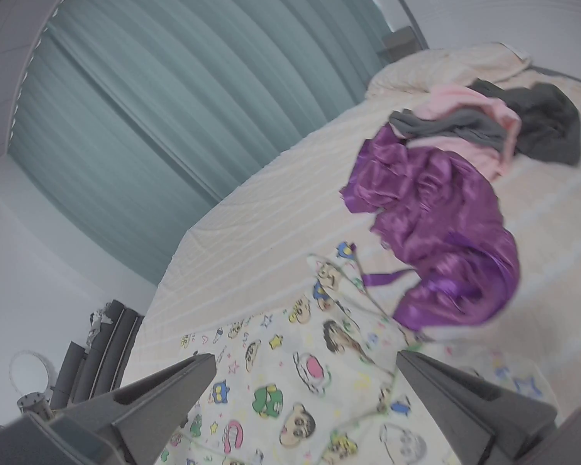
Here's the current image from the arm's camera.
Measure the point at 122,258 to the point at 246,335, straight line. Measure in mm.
Roughly 2448 millimetres.

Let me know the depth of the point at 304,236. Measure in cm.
Estimated at 42.5 centimetres.

